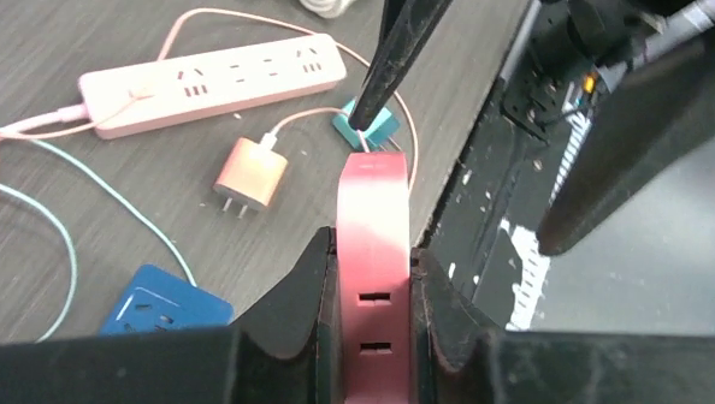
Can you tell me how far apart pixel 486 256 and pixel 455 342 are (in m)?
0.433

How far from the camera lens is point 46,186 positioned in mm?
375

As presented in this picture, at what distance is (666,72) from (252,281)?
332 mm

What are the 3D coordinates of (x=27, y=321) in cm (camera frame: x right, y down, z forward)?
(-21.3, 7.7, 35.2)

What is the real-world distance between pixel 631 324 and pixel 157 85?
1.685 ft

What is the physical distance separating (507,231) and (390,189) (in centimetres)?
41.6

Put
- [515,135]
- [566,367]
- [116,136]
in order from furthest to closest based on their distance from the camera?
[515,135] → [116,136] → [566,367]

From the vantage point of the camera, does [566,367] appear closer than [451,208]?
Yes

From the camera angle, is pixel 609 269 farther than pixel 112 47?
Yes

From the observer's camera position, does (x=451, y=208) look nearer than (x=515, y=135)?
Yes

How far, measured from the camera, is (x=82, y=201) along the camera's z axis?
0.381 m

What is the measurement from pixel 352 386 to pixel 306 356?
0.053 m

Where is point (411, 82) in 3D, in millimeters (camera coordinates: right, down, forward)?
(54, -119, 512)

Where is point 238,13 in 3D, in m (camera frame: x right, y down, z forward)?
(-0.100, -0.161, 0.447)

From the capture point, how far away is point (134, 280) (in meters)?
0.300

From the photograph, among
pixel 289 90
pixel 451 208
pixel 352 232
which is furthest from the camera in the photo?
pixel 451 208

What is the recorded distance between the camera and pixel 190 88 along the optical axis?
401 mm

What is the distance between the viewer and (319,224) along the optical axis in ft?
1.446

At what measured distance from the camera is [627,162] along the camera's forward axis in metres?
0.137

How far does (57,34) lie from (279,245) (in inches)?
9.11

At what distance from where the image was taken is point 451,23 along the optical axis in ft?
1.811

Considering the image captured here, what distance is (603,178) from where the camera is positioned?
0.467 feet

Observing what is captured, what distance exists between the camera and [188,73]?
0.403m
